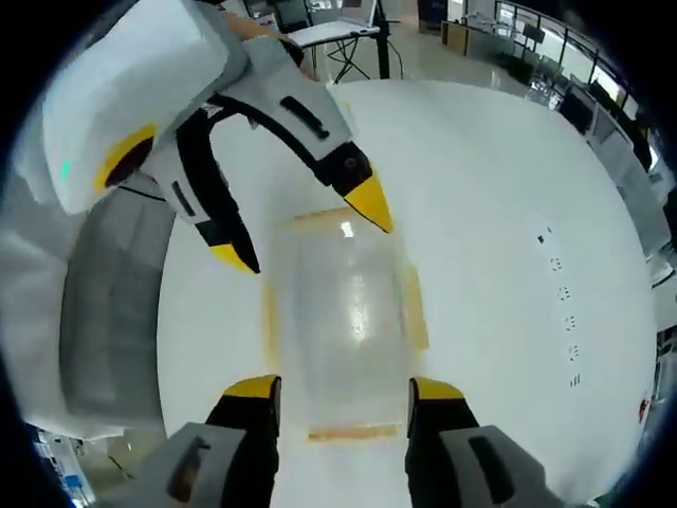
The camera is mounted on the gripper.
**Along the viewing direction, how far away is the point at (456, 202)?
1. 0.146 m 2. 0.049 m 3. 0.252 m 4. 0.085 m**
3

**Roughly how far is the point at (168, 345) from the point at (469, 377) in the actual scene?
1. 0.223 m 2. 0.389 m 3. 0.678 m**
2

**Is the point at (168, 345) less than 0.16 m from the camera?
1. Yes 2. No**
2

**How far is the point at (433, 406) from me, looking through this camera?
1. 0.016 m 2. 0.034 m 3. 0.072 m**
3

